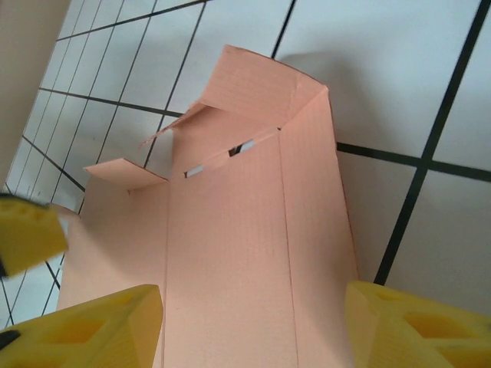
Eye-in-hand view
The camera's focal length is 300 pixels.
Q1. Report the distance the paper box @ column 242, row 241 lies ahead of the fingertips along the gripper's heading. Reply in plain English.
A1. Moving straight along its axis, the tool tip reaches the level of the paper box @ column 242, row 241 after 6.4 centimetres.

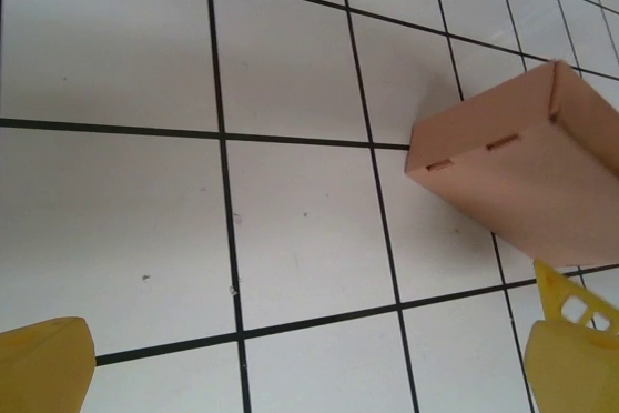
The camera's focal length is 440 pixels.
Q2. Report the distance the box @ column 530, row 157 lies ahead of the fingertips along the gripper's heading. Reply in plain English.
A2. Moving straight along its axis, the tool tip reaches the level of the box @ column 530, row 157 after 14.4 centimetres.

